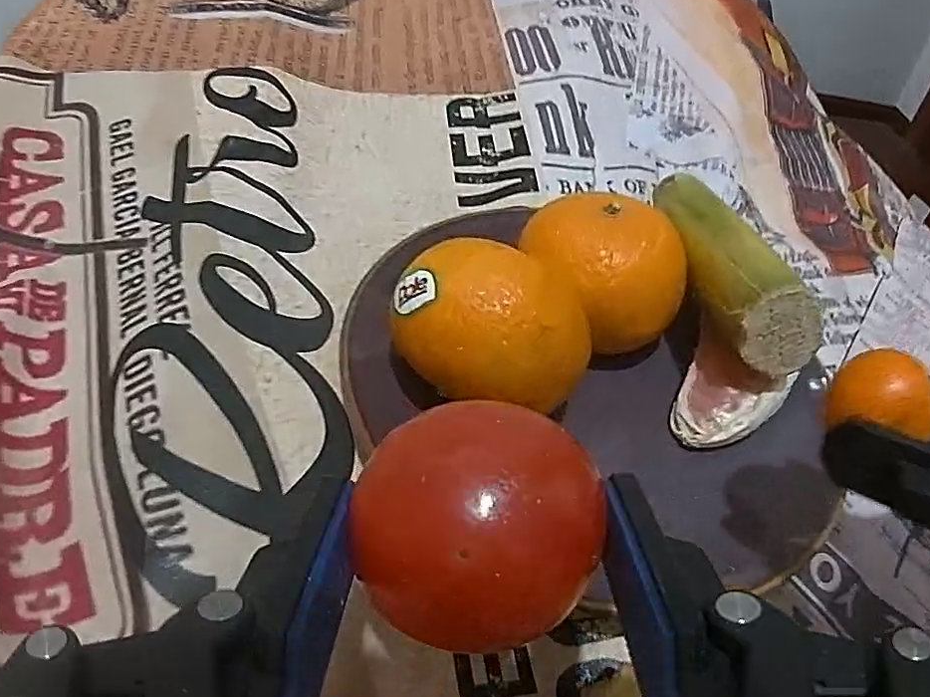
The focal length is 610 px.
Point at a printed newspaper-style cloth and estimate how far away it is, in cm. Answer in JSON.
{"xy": [58, 394], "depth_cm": 18.9}
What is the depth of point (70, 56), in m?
0.276
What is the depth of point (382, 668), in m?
0.153
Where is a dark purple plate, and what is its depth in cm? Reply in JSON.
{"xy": [760, 502], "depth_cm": 19.1}
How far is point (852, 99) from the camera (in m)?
1.695
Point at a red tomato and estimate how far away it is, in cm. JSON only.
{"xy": [478, 507], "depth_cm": 9.5}
